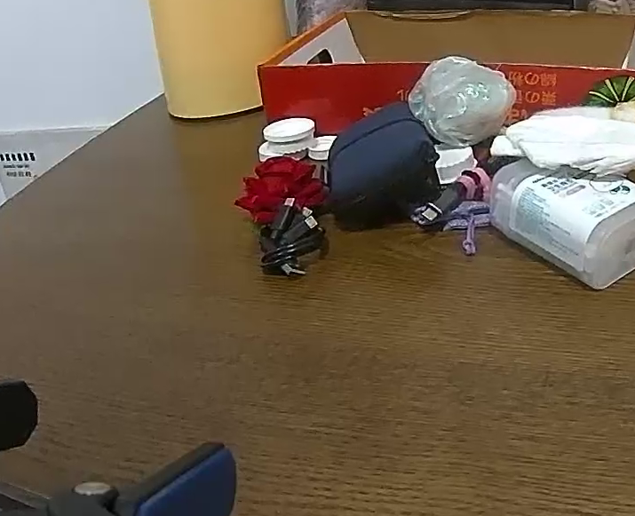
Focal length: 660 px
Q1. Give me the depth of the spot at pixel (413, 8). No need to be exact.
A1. 77 cm.

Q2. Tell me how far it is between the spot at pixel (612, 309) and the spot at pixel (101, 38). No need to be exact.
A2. 105 cm.

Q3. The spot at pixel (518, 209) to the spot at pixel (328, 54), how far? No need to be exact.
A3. 36 cm.

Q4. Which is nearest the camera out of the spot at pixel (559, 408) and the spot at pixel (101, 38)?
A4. The spot at pixel (559, 408).

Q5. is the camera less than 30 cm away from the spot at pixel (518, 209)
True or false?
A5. False.

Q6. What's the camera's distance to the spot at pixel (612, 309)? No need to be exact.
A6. 32 cm.

